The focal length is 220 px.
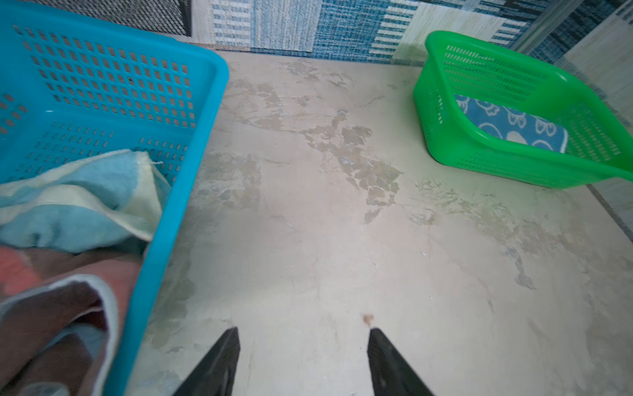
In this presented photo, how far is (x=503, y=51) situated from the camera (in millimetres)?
442

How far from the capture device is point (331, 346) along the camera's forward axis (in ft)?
0.764

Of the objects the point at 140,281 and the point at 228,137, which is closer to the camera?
the point at 140,281

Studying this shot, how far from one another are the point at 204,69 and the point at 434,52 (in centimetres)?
36.5

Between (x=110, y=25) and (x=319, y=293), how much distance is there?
344 millimetres

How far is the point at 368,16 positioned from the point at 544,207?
1.575 feet

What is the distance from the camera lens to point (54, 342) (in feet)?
0.505

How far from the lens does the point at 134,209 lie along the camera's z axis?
0.213m

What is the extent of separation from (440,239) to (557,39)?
0.610 meters

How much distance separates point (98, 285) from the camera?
0.121 m

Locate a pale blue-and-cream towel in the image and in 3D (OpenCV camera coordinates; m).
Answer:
[85, 202], at (-0.189, 0.009, 0.191)

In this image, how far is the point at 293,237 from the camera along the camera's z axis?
277mm

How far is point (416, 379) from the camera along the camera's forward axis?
63 mm

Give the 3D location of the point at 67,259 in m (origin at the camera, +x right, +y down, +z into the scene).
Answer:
(-0.194, 0.053, 0.181)

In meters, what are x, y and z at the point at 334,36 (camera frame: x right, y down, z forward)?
(0.065, -0.307, 0.470)

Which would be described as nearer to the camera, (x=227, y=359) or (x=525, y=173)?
(x=227, y=359)

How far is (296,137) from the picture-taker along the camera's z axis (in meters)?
0.352

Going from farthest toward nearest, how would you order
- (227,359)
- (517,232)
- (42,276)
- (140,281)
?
(517,232)
(42,276)
(140,281)
(227,359)
